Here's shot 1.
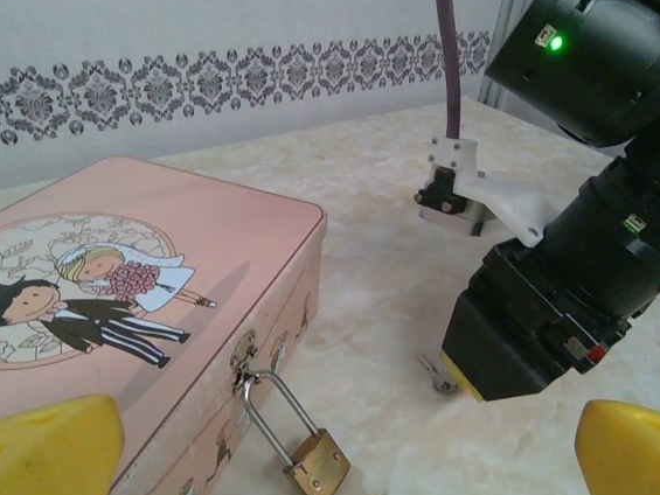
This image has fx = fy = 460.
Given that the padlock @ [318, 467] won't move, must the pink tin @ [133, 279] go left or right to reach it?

right

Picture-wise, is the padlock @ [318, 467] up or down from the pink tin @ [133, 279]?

down

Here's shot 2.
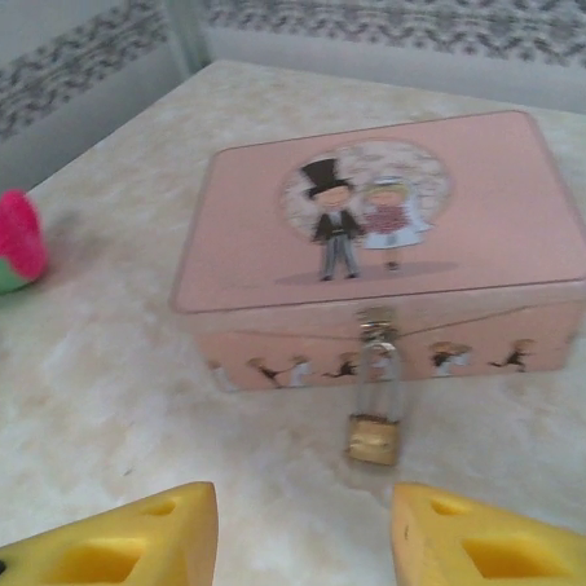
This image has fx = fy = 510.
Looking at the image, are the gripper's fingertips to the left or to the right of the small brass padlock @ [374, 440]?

left

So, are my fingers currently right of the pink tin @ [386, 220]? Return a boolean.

False

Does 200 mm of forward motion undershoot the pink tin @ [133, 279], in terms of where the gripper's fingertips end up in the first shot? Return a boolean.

False

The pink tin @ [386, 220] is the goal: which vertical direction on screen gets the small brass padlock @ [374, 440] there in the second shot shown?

up

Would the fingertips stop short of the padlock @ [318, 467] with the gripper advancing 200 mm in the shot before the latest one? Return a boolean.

False

